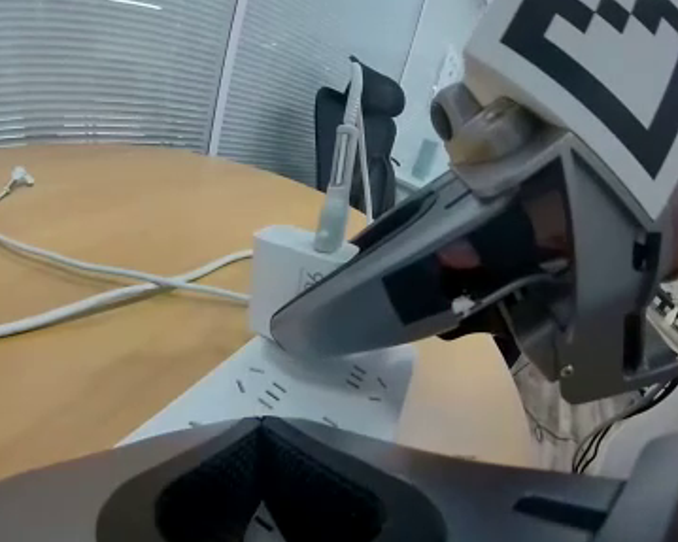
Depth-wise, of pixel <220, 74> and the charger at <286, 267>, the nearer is the charger at <286, 267>.
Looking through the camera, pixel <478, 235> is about 8.9 cm away.
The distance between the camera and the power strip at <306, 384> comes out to 14.2 cm.
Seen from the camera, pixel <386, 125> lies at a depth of 113.4 cm.
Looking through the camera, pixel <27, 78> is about 31.9 cm away.
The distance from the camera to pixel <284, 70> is 88.1 cm.
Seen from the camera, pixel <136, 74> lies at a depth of 53.2 cm.
